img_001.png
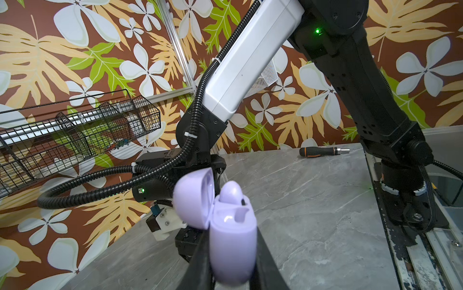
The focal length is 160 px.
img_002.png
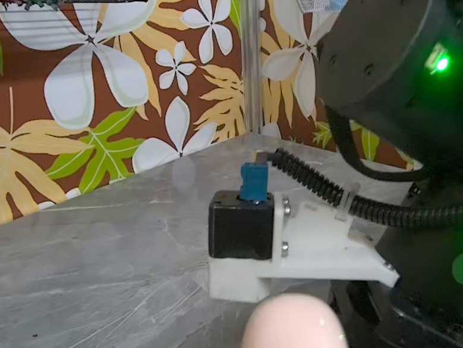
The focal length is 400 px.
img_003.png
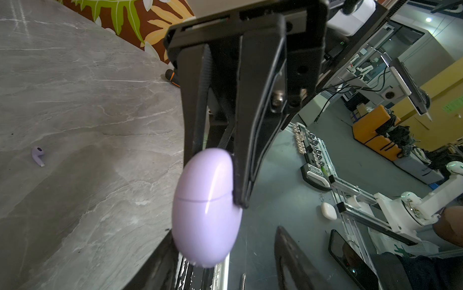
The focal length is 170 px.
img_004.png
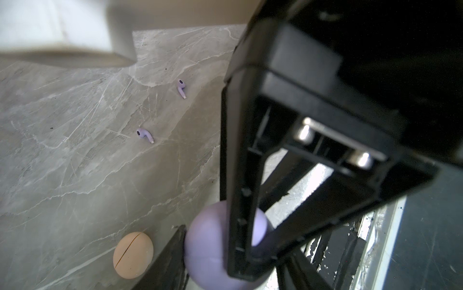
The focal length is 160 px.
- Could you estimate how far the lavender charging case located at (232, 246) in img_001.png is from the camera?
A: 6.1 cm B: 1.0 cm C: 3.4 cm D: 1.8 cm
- A
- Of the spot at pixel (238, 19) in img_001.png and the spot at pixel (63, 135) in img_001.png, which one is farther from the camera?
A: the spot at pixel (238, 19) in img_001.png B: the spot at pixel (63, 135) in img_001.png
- A
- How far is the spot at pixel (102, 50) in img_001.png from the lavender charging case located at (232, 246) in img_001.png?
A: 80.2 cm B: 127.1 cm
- A
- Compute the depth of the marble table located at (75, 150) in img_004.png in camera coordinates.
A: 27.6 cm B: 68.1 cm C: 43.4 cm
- A
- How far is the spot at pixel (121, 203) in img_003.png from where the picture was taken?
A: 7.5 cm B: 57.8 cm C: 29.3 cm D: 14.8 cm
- C
